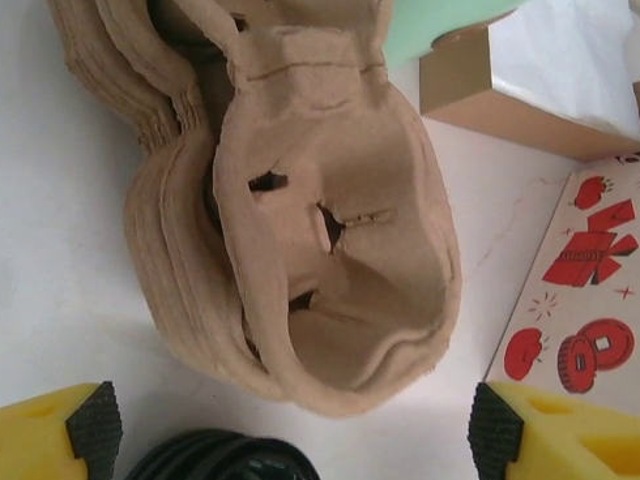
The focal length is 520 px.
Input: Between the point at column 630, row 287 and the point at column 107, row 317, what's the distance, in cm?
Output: Approximately 30.4 centimeters.
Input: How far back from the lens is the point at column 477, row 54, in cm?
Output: Its depth is about 31.7 centimeters.
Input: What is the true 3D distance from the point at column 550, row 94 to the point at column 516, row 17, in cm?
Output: It's about 5.7 centimeters.
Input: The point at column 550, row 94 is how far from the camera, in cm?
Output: 35.5 centimeters or so.
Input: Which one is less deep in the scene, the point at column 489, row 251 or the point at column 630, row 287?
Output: The point at column 630, row 287 is closer.
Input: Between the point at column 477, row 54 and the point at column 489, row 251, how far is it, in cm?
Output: Best guess: 14.0 centimeters.
